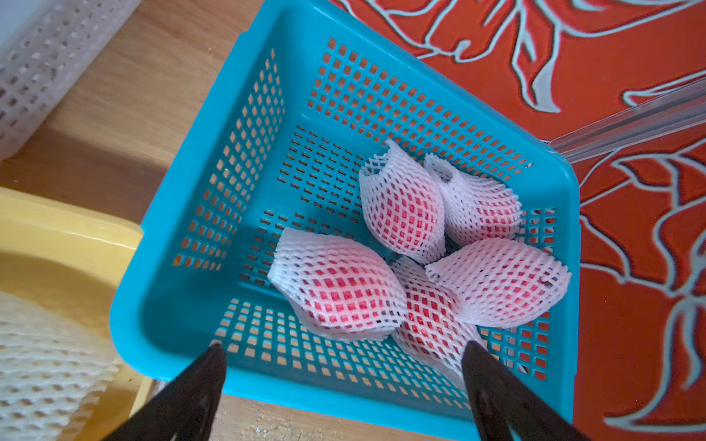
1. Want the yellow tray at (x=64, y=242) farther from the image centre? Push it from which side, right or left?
right
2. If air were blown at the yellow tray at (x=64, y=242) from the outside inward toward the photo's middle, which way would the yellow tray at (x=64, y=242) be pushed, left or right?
right
